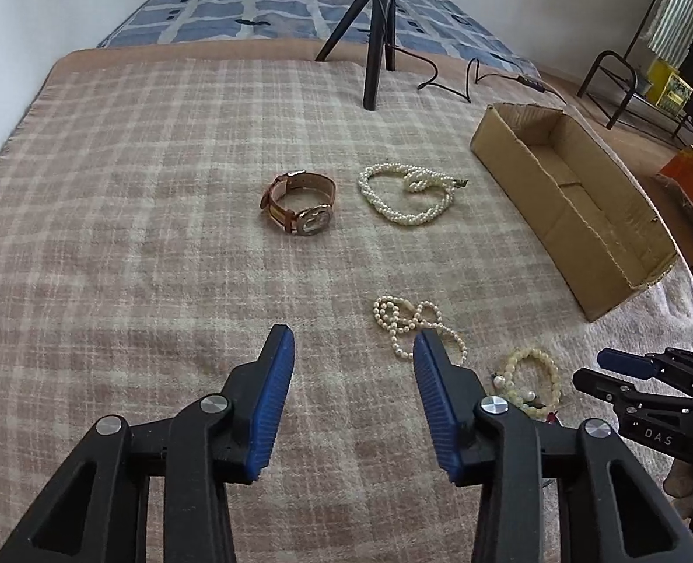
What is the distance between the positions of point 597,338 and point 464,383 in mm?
287

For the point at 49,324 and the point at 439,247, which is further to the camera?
the point at 439,247

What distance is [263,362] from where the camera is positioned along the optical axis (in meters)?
0.103

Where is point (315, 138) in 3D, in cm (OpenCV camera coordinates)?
(-3.3, -14.8, 35.4)

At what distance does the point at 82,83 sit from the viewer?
1.132 feet

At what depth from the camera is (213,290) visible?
0.803 feet

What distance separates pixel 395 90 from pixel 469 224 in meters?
0.247

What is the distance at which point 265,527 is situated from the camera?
0.173m

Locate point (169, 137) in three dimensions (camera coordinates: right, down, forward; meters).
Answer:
(-0.183, -0.143, 0.317)

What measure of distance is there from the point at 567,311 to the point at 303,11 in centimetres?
76.4

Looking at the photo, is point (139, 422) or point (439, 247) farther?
point (439, 247)

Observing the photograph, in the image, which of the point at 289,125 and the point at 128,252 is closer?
the point at 128,252

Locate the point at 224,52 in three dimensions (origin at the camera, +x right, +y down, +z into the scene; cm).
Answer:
(-18.3, -33.4, 43.1)

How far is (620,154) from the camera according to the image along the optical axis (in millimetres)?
1296

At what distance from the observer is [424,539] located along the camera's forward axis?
0.182 m

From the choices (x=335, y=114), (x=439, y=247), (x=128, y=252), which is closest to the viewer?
(x=128, y=252)

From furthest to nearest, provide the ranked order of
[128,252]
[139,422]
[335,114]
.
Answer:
[335,114]
[128,252]
[139,422]

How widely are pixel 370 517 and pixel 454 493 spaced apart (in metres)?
0.057

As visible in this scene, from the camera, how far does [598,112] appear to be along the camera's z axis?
1.532m

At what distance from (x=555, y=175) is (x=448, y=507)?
1.320ft

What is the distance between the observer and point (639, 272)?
0.336 metres

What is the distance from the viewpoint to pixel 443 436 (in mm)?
78

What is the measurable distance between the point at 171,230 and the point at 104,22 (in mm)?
623
